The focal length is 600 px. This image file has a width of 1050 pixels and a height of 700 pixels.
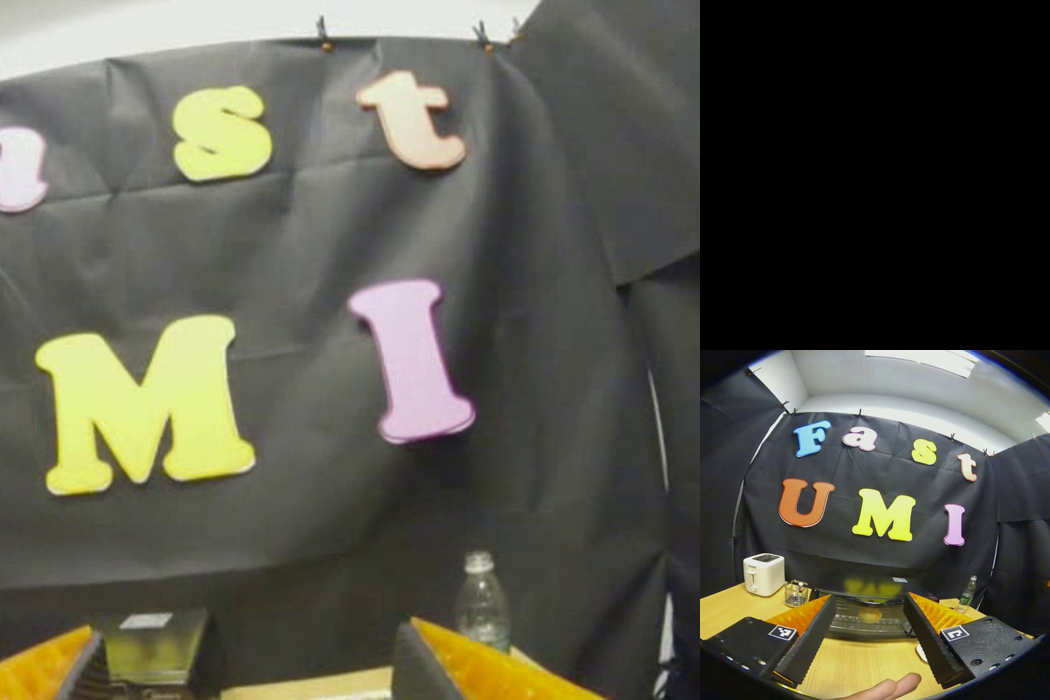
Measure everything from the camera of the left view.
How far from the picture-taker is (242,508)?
0.893m

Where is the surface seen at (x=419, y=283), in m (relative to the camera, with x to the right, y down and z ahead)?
(0.127, -0.134, 1.043)

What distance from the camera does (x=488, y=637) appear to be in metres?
0.573

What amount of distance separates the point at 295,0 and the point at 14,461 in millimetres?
1551

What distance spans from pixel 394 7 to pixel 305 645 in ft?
5.830

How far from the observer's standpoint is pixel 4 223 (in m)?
0.951

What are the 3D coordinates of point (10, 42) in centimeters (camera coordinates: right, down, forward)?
(-96.5, -112.1, 133.9)

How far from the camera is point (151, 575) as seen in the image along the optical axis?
83.2 cm

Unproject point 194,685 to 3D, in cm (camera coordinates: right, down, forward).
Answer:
(-11.1, 29.7, 37.5)

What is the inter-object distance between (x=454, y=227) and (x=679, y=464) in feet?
2.140

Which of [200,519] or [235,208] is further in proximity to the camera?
[235,208]

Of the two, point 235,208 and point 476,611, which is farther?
point 235,208

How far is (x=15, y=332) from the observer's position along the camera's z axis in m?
0.908

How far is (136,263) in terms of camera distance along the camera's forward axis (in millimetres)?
991

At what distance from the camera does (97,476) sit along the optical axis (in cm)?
87.2

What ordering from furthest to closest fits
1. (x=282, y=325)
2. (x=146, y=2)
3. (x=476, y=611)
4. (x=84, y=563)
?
(x=146, y=2) > (x=282, y=325) > (x=84, y=563) > (x=476, y=611)

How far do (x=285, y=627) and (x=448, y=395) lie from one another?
1.685 feet

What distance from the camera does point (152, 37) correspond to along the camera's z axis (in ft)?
4.270

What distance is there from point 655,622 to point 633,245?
82.5 centimetres

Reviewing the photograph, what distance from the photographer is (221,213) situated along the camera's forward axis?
3.399 ft

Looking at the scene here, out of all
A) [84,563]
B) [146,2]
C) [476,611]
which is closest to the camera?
[476,611]

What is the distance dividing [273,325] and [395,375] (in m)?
0.229

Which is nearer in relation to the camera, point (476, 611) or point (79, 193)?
point (476, 611)
